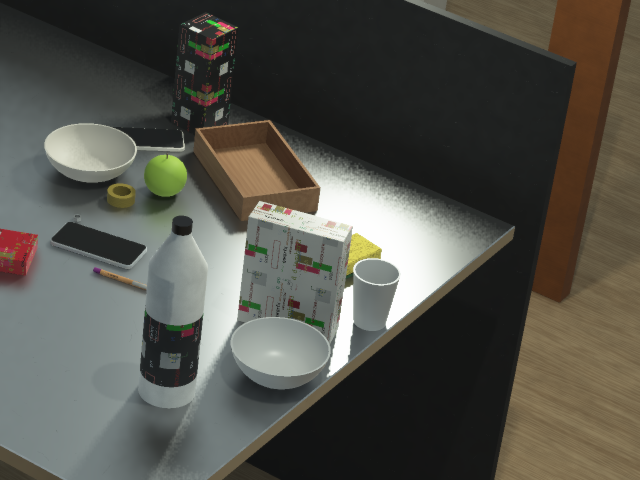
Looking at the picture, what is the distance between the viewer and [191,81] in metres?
4.065

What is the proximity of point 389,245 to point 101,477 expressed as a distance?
820 millimetres

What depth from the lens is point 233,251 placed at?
3.804 metres

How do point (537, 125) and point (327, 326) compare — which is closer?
point (327, 326)

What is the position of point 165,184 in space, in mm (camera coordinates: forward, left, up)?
(3884, 267, 96)

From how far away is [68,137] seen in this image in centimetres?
399.6

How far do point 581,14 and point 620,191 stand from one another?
3.086ft

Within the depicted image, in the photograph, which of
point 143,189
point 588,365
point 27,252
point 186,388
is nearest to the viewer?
point 186,388

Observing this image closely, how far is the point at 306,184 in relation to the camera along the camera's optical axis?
3.958 metres

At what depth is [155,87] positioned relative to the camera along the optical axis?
4243mm

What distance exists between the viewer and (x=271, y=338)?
11.681 feet

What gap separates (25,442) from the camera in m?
3.315

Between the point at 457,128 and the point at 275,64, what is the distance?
1.307 feet

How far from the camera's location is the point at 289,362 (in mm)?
3548

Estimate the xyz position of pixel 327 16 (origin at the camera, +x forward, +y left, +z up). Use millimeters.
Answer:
(4128, -14, 410)

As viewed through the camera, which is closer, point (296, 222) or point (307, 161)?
point (296, 222)

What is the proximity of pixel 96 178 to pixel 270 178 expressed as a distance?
321mm
